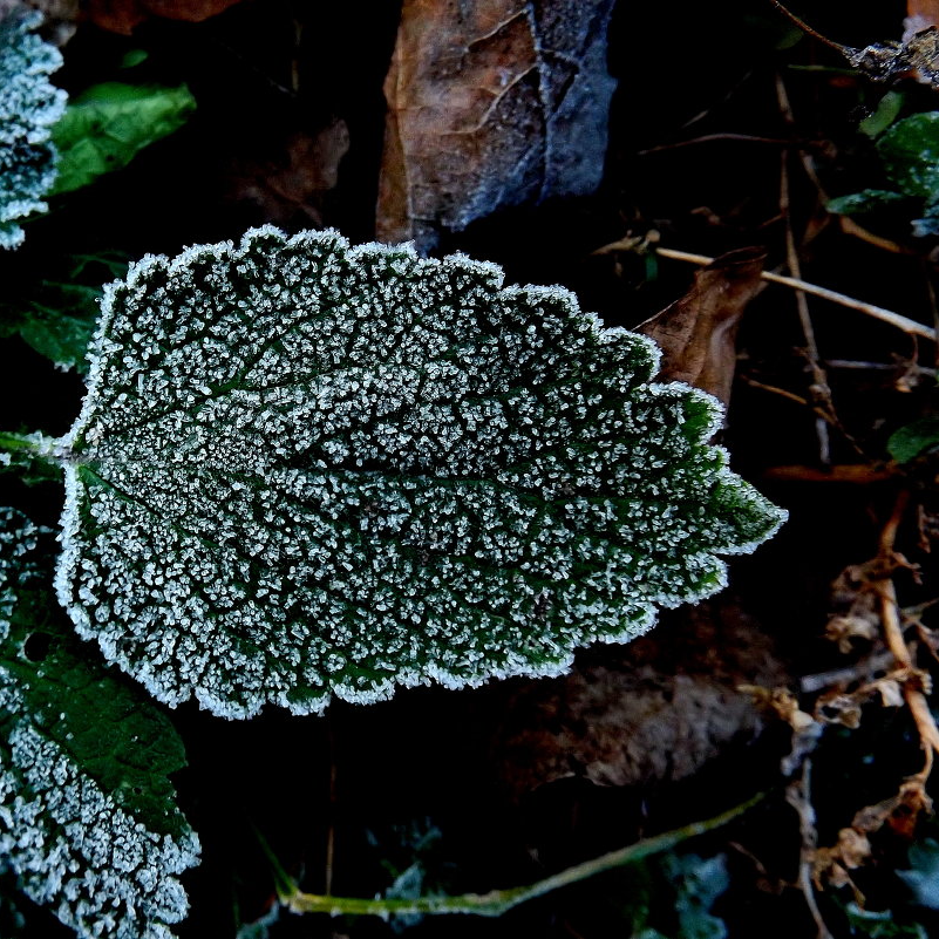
The longest measurement of the leaf stem near column 508, row 895 is around 4.1 centimetres.
The camera's distance to the leaf stem near column 508, row 895 comes out to 11.5 centimetres.
